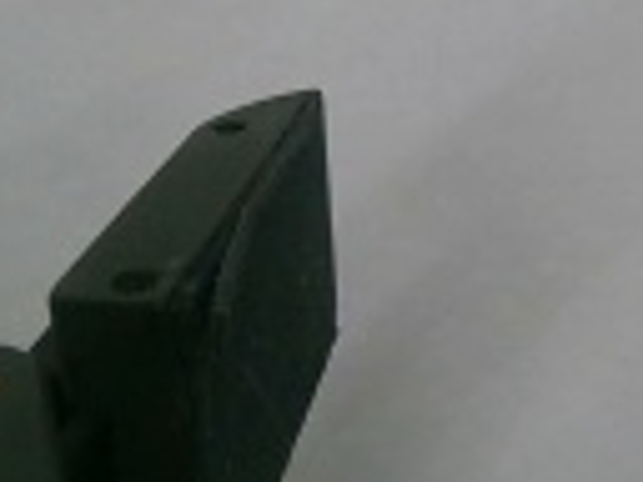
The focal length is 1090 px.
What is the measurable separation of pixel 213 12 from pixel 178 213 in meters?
0.087

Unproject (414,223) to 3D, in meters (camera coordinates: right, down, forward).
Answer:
(0.013, -0.003, 0.155)

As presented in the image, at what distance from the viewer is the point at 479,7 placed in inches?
6.67

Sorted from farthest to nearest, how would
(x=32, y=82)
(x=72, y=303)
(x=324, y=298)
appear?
(x=32, y=82) > (x=324, y=298) > (x=72, y=303)

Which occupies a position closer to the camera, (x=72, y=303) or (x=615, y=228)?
(x=72, y=303)

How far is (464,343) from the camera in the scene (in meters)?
0.150

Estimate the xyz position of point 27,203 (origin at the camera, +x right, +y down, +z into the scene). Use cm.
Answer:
(-3.6, -0.5, 14.9)

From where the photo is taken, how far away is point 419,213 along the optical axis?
0.156 meters

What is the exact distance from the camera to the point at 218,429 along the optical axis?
7.6cm

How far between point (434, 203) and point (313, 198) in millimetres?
62

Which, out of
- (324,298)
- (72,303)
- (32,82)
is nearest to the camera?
(72,303)

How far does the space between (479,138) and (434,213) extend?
0.014 metres

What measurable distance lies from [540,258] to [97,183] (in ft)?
0.199

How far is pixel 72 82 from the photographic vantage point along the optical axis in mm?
156

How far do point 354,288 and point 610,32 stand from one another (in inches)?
2.42

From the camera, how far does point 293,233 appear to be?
9.2 cm

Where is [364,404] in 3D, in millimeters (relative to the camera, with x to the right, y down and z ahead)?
(6, 21, 145)

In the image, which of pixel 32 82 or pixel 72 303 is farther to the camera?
pixel 32 82

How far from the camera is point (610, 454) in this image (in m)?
0.146

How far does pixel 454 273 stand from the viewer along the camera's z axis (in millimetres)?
153

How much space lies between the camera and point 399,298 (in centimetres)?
15.1

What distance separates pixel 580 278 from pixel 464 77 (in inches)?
1.40

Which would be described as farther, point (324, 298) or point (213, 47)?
point (213, 47)
